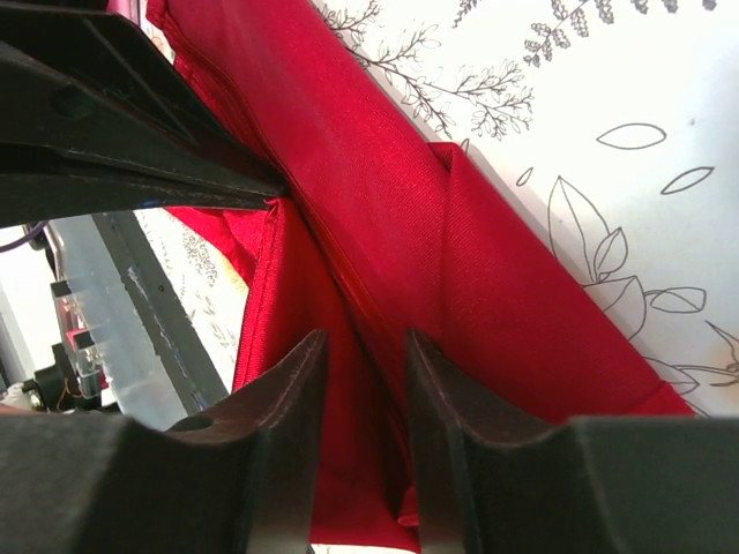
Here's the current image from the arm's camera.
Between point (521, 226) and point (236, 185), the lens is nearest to point (521, 226).
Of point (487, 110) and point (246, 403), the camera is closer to point (246, 403).
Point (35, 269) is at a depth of 2.212 m.
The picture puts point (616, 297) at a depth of 0.102 m.
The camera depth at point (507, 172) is 0.112 m.
